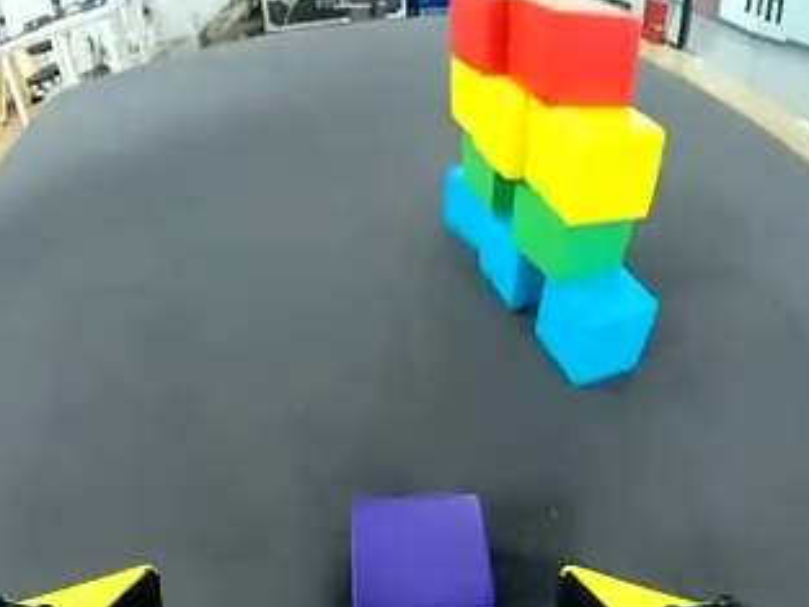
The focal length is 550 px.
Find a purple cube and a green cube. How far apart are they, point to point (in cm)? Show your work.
Purple cube: pixel (422, 577), depth ≈ 11.1 cm
Green cube: pixel (559, 249), depth ≈ 16.2 cm
Difference across the image ≈ 9.6 cm
Depth difference = 16.2 - 11.1 = 5.1 cm
Straight-line distance = sqrt(difference across the image^2 + depth difference^2) = sqrt(9.6^2 + 5.1^2) = 10.9 cm
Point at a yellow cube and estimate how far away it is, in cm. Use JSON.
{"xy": [595, 158], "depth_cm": 13.1}
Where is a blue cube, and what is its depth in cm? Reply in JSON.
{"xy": [595, 324], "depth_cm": 16.3}
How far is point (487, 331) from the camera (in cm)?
20.1
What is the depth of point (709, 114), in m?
0.37
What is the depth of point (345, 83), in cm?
40.0
